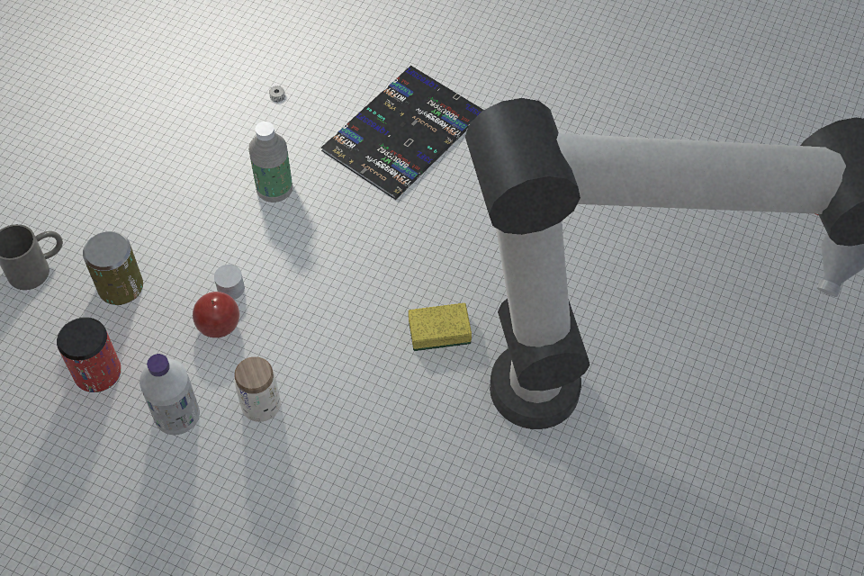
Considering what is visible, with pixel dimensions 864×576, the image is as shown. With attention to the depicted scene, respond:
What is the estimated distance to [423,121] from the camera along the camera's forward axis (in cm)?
216.7

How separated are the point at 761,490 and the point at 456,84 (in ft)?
2.973

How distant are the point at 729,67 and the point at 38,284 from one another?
1.283 meters

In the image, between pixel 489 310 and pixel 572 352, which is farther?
pixel 489 310

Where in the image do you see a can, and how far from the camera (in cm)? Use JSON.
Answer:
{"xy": [112, 267], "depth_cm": 188.0}

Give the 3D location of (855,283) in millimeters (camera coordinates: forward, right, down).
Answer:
(2002, 693, -7)

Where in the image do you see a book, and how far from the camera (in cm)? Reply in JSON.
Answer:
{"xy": [401, 131], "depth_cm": 215.4}

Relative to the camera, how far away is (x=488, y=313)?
1.967 metres

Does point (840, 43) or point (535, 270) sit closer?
point (535, 270)

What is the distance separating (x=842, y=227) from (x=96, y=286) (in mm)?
1131

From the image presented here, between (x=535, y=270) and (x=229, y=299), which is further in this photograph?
(x=229, y=299)

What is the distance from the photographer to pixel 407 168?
2.110m

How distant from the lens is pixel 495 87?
2.224 metres

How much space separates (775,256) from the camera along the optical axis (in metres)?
2.030

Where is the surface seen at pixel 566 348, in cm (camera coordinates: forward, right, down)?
(169.1, 18.6, 8.4)

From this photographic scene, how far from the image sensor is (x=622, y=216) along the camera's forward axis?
2.072m

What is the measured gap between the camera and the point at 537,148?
4.422 ft

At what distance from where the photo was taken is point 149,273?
78.86 inches

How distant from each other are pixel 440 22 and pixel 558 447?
896 mm
